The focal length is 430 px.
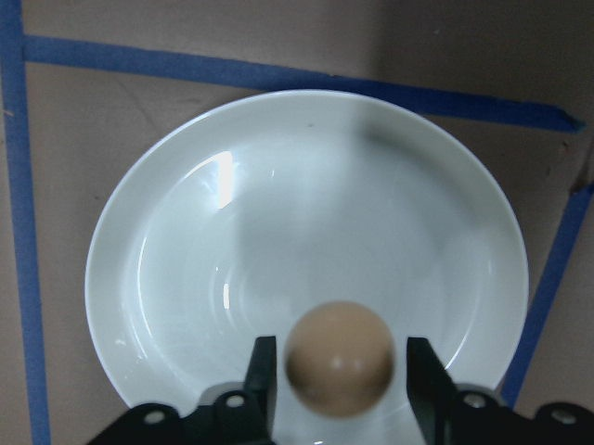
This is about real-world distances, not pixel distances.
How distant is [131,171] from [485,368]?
17.6 cm

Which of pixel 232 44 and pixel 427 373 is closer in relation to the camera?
pixel 427 373

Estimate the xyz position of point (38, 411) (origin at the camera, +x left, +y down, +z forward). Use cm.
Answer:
(13.5, 9.7, 22.1)

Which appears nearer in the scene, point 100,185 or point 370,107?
point 370,107

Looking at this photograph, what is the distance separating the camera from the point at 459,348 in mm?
201

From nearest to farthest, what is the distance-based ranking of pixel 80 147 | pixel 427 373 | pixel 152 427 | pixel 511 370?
pixel 152 427, pixel 427 373, pixel 80 147, pixel 511 370

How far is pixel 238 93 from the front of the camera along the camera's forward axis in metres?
0.171

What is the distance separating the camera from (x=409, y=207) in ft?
0.591

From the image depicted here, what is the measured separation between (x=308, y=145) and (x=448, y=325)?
10.6 centimetres

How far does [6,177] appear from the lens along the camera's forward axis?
0.181 meters

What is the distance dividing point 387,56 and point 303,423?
0.176 meters

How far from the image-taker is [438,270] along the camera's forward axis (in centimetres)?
19.0

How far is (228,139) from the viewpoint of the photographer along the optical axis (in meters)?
0.168

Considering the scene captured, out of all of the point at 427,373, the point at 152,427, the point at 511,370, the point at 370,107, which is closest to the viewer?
the point at 152,427

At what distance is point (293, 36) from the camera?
0.164m

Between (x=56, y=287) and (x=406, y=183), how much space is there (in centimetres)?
16.4

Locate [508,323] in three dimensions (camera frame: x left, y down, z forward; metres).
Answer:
(-0.091, 0.044, 0.188)

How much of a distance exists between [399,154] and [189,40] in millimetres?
92

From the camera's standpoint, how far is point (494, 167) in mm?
181

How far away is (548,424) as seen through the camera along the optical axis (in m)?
0.098

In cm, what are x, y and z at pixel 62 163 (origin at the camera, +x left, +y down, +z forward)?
(9.9, -2.5, 17.9)

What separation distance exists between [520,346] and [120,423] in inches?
7.25
